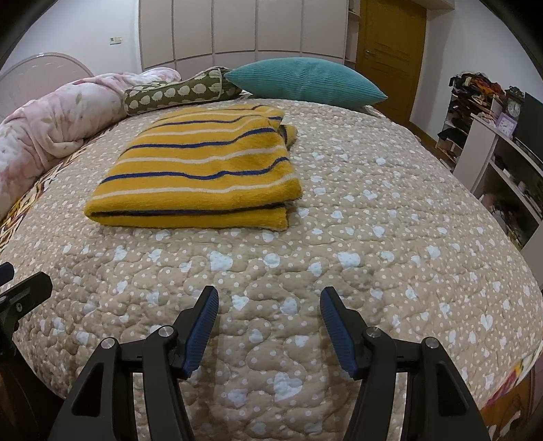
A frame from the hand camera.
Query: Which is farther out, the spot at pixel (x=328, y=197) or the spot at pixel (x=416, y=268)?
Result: the spot at pixel (x=328, y=197)
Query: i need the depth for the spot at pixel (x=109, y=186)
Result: about 15.8 cm
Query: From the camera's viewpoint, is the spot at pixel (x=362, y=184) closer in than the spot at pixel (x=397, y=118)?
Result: yes
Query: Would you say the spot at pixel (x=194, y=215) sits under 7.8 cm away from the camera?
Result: no
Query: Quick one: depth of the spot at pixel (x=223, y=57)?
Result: about 158.3 cm
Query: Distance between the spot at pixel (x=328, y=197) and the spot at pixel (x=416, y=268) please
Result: about 11.0 cm
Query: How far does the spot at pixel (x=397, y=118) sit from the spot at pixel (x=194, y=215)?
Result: about 334.5 cm
